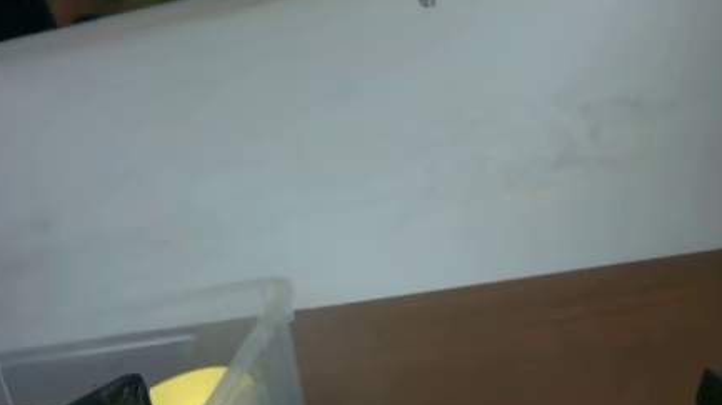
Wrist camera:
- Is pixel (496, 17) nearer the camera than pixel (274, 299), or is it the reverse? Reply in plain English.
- Pixel (274, 299).
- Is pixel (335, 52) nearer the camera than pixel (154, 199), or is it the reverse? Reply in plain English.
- Pixel (335, 52).
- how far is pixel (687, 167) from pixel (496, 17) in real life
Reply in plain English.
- approx 25.7 cm
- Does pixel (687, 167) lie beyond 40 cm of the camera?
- yes
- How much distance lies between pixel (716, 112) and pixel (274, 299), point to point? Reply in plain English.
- Close to 46.8 cm.
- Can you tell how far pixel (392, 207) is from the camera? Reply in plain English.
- It's about 62.5 cm away.
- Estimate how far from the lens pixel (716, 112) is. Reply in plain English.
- Around 51.7 cm.
